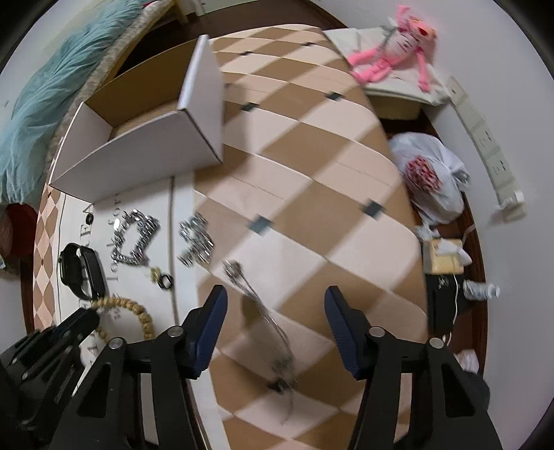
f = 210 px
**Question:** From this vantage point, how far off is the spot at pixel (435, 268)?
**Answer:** around 45.1 centimeters

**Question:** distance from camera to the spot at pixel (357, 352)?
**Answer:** around 6.2 centimeters

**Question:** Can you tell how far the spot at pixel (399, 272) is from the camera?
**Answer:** around 13.2 centimeters

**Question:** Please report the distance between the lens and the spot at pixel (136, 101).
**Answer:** around 18.0 centimeters

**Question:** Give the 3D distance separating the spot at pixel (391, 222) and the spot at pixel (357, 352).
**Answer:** around 10.9 centimeters

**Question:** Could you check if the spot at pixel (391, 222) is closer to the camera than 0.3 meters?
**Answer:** yes

